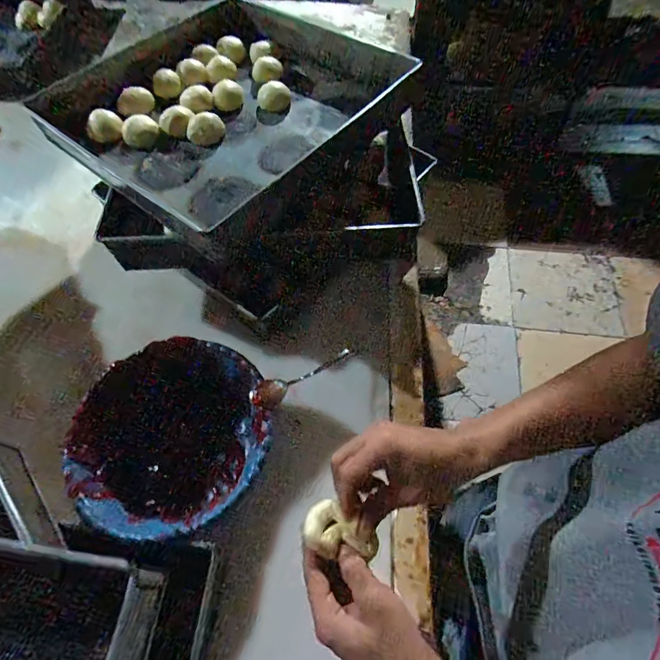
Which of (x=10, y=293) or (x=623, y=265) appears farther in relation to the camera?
(x=623, y=265)

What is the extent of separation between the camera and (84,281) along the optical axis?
0.640 meters

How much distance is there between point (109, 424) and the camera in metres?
0.464

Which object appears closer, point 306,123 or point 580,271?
point 306,123

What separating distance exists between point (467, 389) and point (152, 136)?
49.01 inches

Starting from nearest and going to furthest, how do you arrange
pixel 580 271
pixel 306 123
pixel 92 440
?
pixel 92 440
pixel 306 123
pixel 580 271

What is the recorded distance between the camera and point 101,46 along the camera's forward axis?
1.058 metres

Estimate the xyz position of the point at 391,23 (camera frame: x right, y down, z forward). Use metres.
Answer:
(0.153, -0.760, 1.035)

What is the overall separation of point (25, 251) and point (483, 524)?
2.583 ft

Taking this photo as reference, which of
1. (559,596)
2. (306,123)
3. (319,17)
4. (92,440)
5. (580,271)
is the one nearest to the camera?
(559,596)

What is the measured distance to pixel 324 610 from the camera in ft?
1.033

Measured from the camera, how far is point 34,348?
57.2 centimetres

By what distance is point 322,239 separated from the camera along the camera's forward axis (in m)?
0.582

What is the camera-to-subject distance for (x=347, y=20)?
1.023 meters

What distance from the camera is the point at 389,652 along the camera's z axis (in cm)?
29.3

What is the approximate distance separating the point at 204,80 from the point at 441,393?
1.167 m

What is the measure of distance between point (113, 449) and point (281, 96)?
53.1 cm

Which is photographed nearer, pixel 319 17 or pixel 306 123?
pixel 306 123

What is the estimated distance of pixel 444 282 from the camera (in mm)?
1693

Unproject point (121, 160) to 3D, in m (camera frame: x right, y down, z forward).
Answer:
(-0.289, -0.235, 0.579)

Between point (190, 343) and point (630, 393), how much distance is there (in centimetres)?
44.4

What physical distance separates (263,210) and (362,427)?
311mm

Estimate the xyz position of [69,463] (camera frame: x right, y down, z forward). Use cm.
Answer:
(-27.0, 13.9, 43.4)
